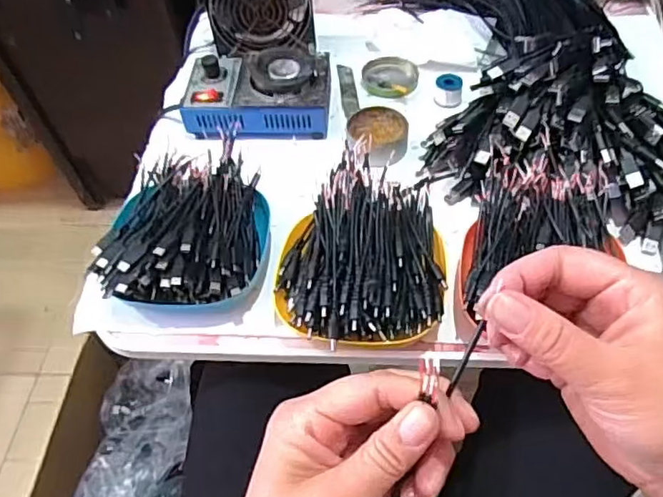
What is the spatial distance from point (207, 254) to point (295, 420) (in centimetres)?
25.4

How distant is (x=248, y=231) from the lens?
51.6 centimetres

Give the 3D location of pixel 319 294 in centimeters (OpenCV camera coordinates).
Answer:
(-0.8, 3.6, 43.4)

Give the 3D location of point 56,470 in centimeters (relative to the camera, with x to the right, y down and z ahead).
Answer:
(-34.5, 28.1, 73.9)

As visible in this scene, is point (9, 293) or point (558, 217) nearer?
point (558, 217)

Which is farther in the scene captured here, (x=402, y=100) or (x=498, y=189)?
(x=402, y=100)

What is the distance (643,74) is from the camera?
68.9 cm

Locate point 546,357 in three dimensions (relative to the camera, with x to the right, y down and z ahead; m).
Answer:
(0.089, 0.045, 0.230)

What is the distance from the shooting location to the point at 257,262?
0.507m

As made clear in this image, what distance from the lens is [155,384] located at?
735 mm

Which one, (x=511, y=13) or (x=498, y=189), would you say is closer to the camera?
(x=498, y=189)

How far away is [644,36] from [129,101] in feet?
2.472

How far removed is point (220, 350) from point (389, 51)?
42.2 cm

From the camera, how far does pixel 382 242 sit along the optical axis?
0.470 meters

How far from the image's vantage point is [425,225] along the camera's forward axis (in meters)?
0.498

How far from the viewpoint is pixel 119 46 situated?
0.916 meters

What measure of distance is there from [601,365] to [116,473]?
575 millimetres

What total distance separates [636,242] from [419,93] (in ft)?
0.949

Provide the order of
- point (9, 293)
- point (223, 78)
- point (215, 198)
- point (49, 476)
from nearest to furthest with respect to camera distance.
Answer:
point (215, 198)
point (223, 78)
point (49, 476)
point (9, 293)

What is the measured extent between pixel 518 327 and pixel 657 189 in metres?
0.358

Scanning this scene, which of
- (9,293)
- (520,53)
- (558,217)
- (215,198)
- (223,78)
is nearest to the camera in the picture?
(558,217)

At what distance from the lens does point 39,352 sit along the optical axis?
1111 mm

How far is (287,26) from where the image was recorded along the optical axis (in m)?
0.705
